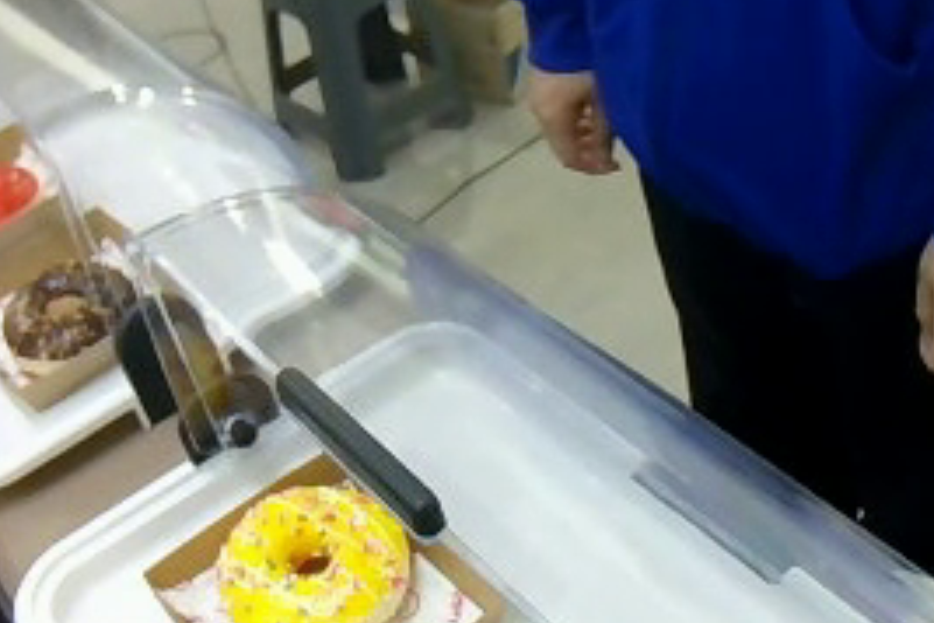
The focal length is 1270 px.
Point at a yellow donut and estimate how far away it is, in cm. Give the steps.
Pixel: (316, 565)
Opposite edges: (218, 570), (411, 570)
Span in pixels = 411 - 218 = 193 px
Real span ~ 9.5 cm
Distance = focal length * real span / span in pixels = 1270 * 9.5 / 193 = 62.5 cm
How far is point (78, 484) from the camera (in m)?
0.700
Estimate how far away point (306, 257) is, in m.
0.605
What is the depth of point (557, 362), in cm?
58.1
